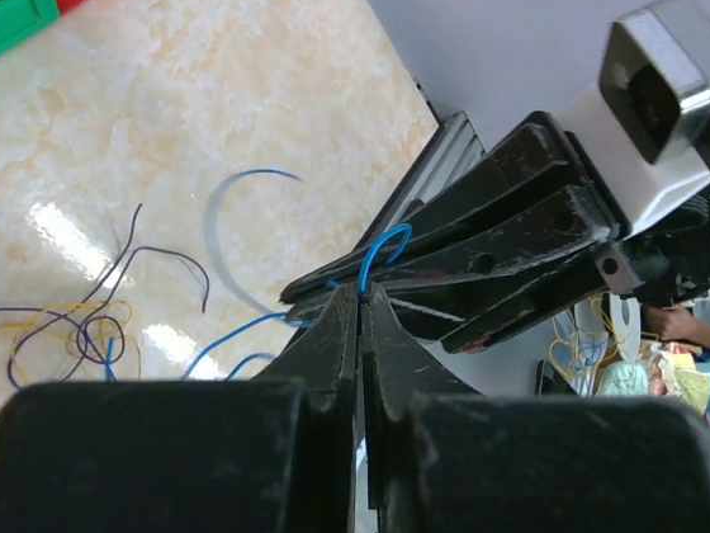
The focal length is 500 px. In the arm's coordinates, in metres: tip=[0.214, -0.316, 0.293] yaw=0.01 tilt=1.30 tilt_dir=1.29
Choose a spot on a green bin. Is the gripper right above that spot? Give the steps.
Green bin: pixel (0, 0)
Where the gripper would land: (74, 349)
Offset right in the image ≈ -0.090 m
Offset up in the image ≈ 0.201 m
Image right, in the arm's axes = (cos(yaw), sin(yaw)) = (cos(0.01), sin(0.01)) = (1.000, 0.010)
Image up, in the arm's axes = (-sin(yaw), cos(yaw)) = (-0.010, 1.000)
Move = offset right × image right + offset up × image up = -0.090 × (1.000, 0.010) + 0.201 × (-0.010, 1.000) = (-0.092, 0.200) m
New position = tip + move = (0.214, -0.316) + (-0.092, 0.200) = (0.122, -0.116) m
Length of the move = √((-0.092)² + 0.200²) = 0.220 m
Lined up (within 0.02 m)? 0.220 ≥ 0.02, so no
